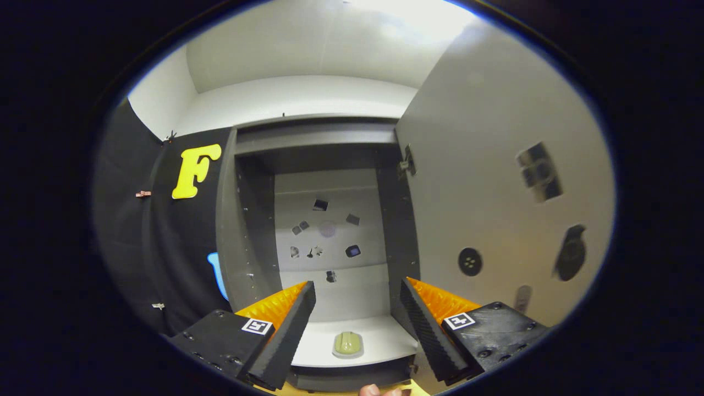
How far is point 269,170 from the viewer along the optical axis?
0.50 m

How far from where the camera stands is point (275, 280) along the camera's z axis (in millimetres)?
440

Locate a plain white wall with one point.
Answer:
[297, 99]

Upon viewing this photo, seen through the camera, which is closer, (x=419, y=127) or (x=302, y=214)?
(x=419, y=127)

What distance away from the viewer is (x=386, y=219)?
0.54 metres

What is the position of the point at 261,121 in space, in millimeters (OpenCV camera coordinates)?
(-209, -209, 313)

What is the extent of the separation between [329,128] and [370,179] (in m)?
0.29

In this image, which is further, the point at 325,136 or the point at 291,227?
the point at 291,227

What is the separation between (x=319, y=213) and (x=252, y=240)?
243 mm

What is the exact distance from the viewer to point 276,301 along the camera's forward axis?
9.9cm

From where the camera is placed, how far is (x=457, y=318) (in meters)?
0.06

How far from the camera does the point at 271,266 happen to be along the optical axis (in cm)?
44.3

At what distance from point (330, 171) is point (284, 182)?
0.16 meters

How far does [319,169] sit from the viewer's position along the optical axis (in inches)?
22.24

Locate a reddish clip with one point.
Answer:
[143,193]

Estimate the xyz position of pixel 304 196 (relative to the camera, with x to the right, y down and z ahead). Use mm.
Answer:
(-169, -34, 564)

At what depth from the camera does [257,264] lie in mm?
362

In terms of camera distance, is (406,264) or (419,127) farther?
(406,264)

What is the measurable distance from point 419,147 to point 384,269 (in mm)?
435

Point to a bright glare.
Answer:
(418,16)
